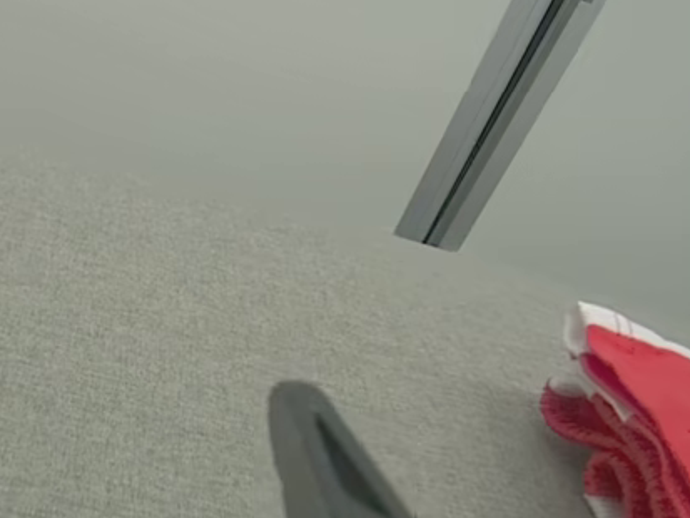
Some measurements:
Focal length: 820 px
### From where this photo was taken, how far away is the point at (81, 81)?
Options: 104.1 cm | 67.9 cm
67.9 cm

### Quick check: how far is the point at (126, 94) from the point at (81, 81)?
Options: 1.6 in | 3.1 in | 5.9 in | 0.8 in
1.6 in

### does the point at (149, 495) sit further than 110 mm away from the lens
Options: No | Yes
Yes

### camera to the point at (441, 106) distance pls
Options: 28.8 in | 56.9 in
28.8 in

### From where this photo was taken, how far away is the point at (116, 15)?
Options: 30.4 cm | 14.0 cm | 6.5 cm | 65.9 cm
65.9 cm

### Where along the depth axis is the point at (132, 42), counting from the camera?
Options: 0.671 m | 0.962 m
0.671 m

